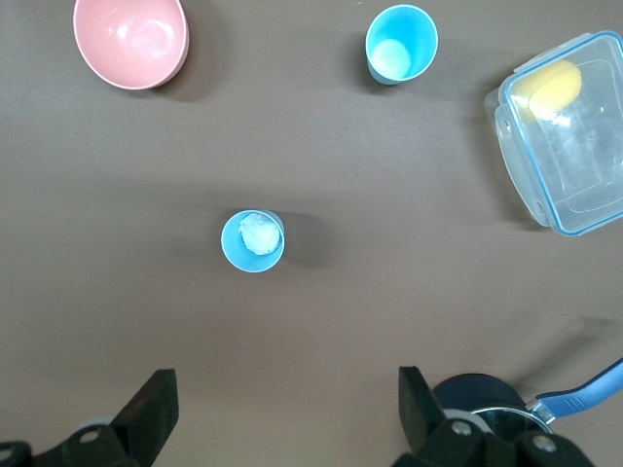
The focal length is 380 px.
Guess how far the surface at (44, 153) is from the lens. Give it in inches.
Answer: The camera is 20.6in from the surface at (44, 153).
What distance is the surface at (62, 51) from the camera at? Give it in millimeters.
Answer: 495mm, roughly.
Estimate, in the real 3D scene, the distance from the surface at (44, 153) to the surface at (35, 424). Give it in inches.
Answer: Around 17.5in, point to point.
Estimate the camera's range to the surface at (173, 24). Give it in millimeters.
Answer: Approximately 470mm.
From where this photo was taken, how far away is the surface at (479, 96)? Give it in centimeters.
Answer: Depth: 48.2cm.
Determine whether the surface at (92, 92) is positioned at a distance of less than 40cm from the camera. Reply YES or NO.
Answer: NO
